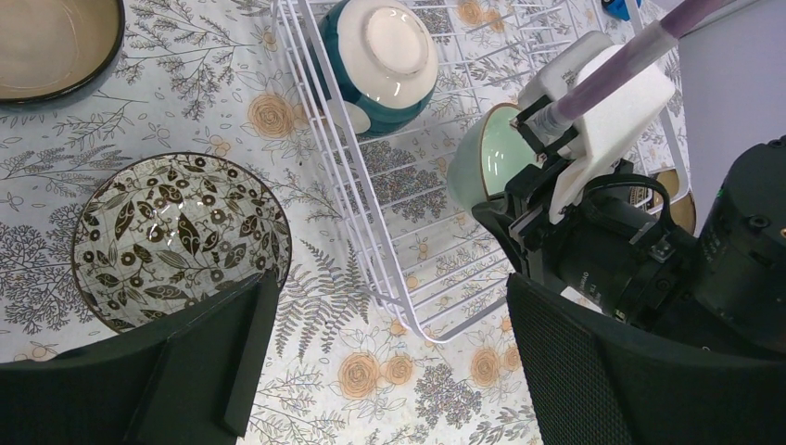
<question>For alignment with the dark floral bowl near 181,241, what lateral step should the arm take?</question>
<answer>About 14.6 cm to the left.</answer>
<question>What forward distance along the approach axis separates the fingertips from the teal bowl near 385,56?</question>
<answer>20.8 cm from the fingertips.</answer>
<question>Work out how far the dark floral bowl near 181,241 is from the camera's viewpoint.</question>
<answer>Maybe 27.5 cm.</answer>
